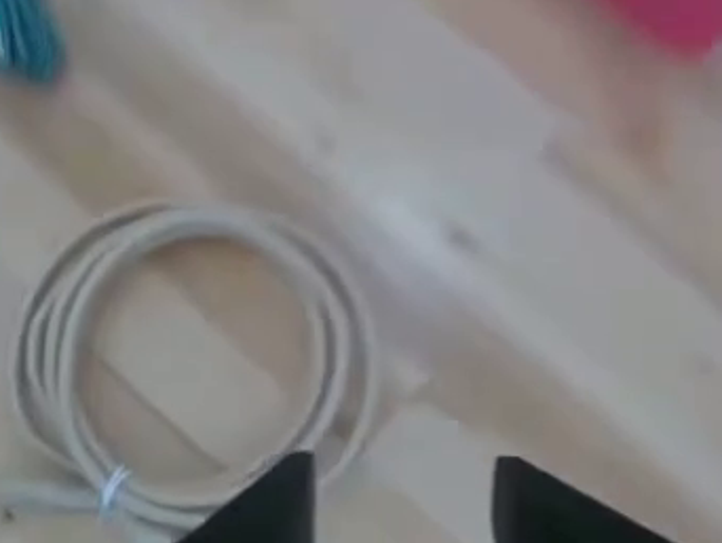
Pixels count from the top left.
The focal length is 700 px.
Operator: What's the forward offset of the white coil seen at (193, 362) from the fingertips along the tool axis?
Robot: 19.2 cm.
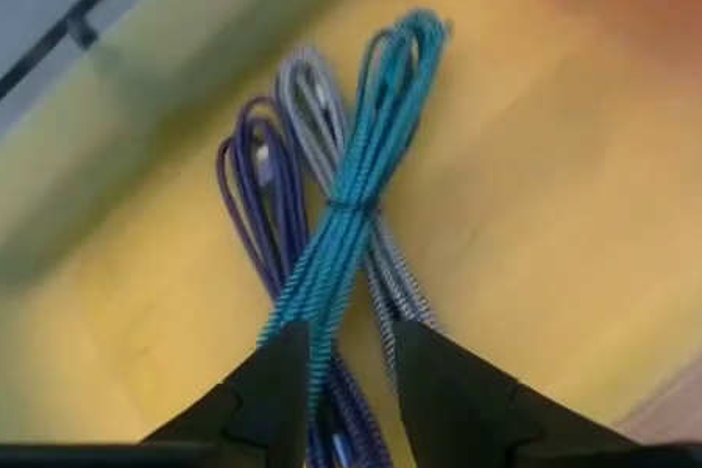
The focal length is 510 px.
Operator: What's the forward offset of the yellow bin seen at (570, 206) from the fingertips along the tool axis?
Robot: 7.2 cm.
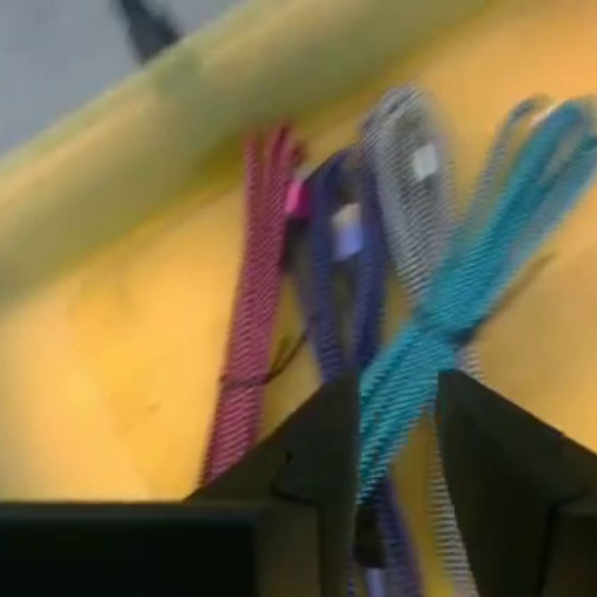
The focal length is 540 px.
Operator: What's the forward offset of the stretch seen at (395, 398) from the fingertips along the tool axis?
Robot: 3.7 cm.
